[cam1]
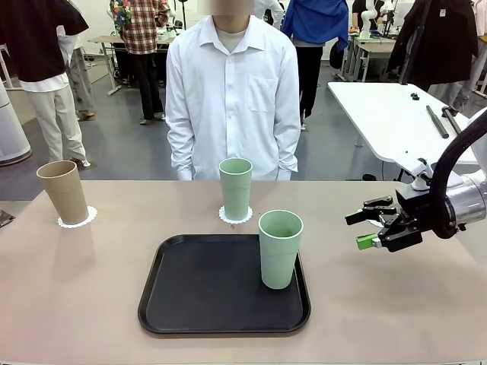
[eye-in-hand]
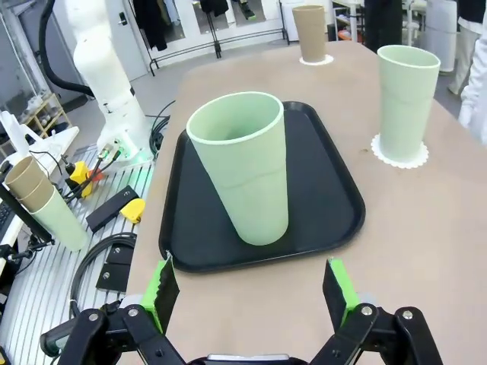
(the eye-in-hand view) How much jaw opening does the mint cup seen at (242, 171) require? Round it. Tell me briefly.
Maybe 7 centimeters.
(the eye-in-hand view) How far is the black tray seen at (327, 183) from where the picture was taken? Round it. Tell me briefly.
Roughly 37 centimeters.
